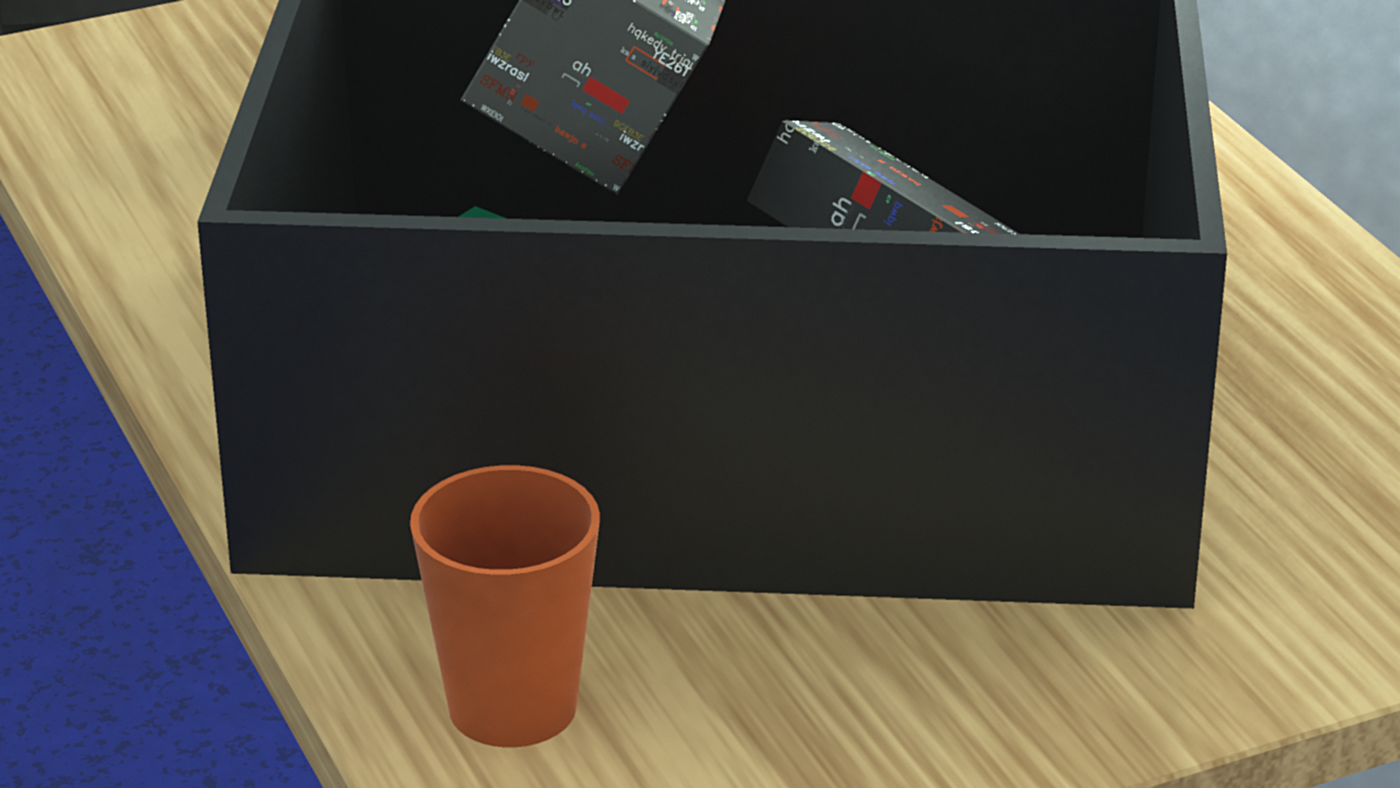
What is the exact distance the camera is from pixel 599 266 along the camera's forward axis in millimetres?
1356

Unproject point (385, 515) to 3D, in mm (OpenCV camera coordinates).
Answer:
(-129, 50, 1428)

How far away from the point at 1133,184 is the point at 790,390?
13.15 inches

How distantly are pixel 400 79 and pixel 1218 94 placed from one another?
1.970 feet

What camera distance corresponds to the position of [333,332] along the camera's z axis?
1381mm

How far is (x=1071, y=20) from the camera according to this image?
1607mm

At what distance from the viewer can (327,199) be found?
1605 mm

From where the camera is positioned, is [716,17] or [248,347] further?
[716,17]

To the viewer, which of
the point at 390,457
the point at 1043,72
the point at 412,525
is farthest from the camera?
the point at 1043,72

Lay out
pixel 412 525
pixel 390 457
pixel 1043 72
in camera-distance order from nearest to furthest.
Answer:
pixel 412 525 < pixel 390 457 < pixel 1043 72

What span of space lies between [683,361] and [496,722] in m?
0.16

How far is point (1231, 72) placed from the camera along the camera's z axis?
2.03 meters

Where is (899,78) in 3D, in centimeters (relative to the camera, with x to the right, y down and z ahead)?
(9.4, -14.8, 162.9)

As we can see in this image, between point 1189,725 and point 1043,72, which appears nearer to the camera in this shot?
point 1189,725

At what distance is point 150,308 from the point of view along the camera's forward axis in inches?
64.01

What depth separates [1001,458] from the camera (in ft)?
4.57

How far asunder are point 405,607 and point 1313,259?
19.62 inches

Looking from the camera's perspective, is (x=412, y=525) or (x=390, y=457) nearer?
(x=412, y=525)

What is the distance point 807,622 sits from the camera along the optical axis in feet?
4.66

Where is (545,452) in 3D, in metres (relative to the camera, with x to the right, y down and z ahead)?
(-0.063, 0.024, 1.406)

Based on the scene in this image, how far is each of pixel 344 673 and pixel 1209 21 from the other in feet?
2.78

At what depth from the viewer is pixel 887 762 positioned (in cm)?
134.5

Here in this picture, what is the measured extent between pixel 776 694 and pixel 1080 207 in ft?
1.25
